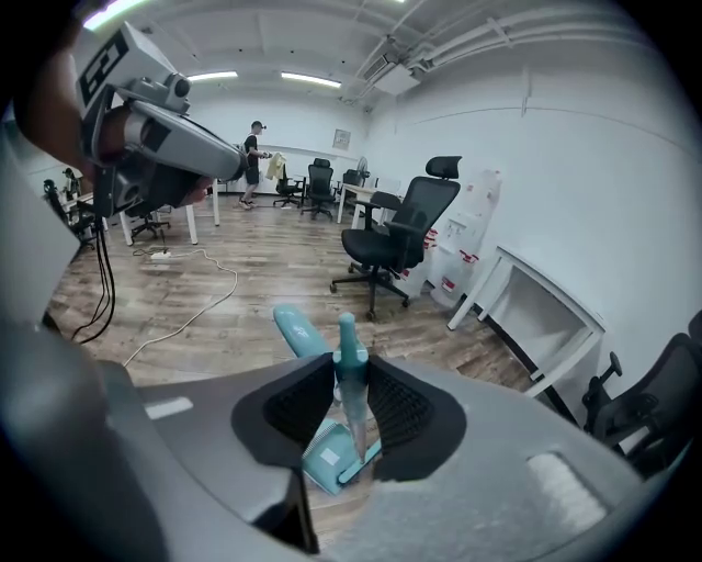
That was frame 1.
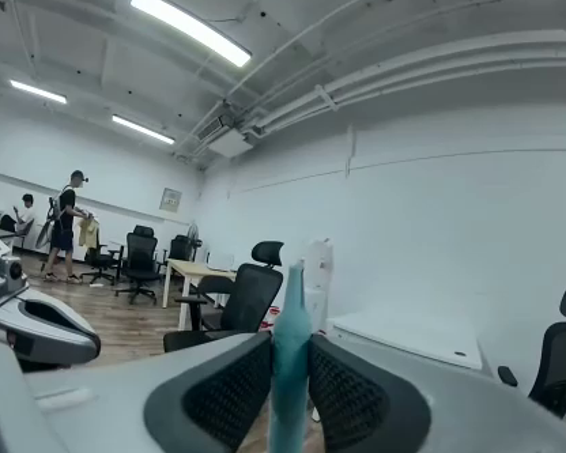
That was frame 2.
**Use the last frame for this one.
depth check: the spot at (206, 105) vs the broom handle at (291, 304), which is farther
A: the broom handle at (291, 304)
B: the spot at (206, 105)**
B

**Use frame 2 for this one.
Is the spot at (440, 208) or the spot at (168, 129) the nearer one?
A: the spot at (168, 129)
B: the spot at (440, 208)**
B

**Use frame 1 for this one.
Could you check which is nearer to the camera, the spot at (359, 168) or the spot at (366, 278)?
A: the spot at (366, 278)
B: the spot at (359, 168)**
A

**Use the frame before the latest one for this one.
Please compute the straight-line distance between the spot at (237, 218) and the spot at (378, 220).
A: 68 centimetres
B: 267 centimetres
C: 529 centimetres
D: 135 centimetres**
B

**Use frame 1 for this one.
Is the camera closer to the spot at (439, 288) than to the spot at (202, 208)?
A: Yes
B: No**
A

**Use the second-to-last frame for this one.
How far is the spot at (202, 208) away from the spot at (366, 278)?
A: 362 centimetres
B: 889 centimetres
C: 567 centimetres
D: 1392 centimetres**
A

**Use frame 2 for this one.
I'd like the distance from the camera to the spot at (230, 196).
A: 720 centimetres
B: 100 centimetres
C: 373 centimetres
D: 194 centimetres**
C

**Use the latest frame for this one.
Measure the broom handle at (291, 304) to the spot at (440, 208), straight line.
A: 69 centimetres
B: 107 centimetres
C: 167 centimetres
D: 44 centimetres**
C

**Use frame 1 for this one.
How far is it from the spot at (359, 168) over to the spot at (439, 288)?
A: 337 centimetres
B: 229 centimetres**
A

